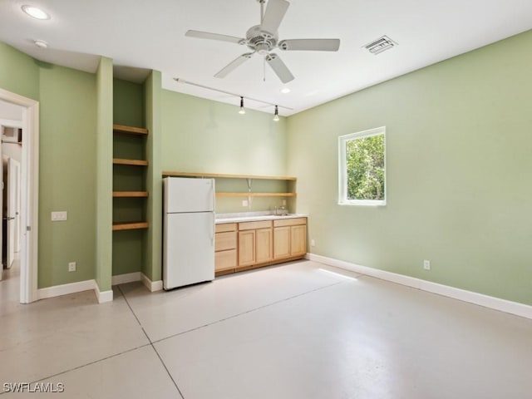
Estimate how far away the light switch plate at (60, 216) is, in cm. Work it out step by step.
Endpoints: (50, 216), (67, 216)
True size ≈ 22.8 cm
Size in pixels = 67 − 50 = 17 px
Focal length ≈ 260 px
Distance from the camera = focal length × true size / size in pixels = 260 × 22.8 / 17 = 348.7 cm
